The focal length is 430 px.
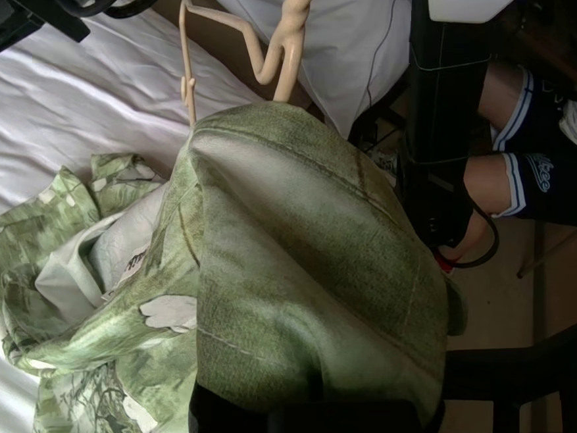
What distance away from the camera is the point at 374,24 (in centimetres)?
114.5

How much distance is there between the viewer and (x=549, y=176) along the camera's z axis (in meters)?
1.181

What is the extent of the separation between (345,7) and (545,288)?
1.372 metres

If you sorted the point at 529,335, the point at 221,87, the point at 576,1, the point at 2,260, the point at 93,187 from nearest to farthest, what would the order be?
the point at 2,260 < the point at 93,187 < the point at 221,87 < the point at 576,1 < the point at 529,335

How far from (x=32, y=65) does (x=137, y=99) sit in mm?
140

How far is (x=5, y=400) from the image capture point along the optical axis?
0.348 metres

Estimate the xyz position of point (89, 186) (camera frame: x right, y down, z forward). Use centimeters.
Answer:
(-23.2, -3.5, 47.6)

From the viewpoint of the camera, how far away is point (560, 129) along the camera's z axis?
1.263m

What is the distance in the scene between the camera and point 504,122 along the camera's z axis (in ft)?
4.332

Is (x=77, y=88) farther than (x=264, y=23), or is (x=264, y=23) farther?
(x=264, y=23)

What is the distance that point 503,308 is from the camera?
5.718 ft

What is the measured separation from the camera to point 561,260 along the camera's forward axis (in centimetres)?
179.9

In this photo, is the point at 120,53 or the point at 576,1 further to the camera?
the point at 576,1

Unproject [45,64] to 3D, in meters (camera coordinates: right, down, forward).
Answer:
(-0.327, -0.205, 0.543)

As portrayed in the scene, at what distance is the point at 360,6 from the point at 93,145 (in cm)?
87.3

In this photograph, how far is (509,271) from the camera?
6.085 feet

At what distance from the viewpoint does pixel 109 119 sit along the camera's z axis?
21.77 inches

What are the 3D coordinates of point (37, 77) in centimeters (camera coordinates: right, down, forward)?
(-32.9, -18.2, 52.8)

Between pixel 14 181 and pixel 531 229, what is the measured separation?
2.079 m

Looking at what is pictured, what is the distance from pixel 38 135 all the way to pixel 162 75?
0.216m

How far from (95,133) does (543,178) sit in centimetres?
110.7

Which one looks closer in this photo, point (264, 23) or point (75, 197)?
point (75, 197)

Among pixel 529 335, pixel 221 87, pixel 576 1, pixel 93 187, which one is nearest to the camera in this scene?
pixel 93 187
